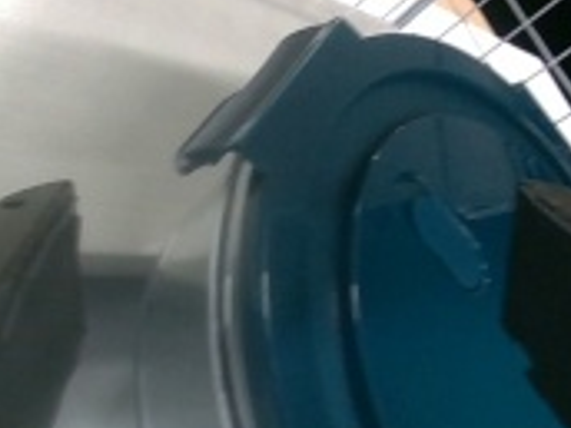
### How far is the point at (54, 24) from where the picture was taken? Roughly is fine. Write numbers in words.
Twenty centimetres.

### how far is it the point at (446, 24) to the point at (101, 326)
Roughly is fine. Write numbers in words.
Thirty-nine centimetres.

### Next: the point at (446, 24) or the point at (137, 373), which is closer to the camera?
The point at (137, 373).

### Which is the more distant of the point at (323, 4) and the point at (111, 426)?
The point at (323, 4).

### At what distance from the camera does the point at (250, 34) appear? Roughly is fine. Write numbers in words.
Twenty-eight centimetres.

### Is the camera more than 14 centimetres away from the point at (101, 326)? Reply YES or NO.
YES.

